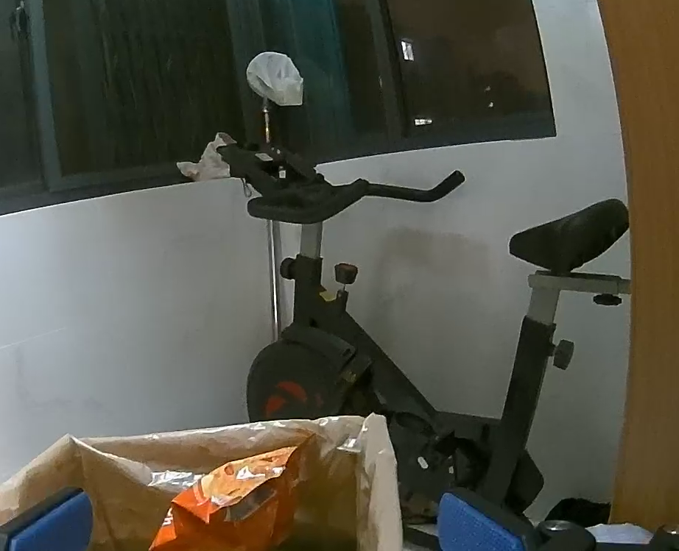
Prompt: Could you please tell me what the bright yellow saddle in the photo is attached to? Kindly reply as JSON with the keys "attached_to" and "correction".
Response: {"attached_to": "exercise bike", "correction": "The saddle is black, not bright yellow."}

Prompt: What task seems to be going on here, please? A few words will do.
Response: Handling a snack bag in a paper bag

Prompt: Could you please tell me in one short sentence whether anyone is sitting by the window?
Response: No, nobody is sitting by the window.

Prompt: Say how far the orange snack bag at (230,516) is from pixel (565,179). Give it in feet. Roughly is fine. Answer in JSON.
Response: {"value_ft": 3}

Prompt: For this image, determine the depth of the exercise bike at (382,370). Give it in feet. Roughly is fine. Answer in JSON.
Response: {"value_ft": 4}

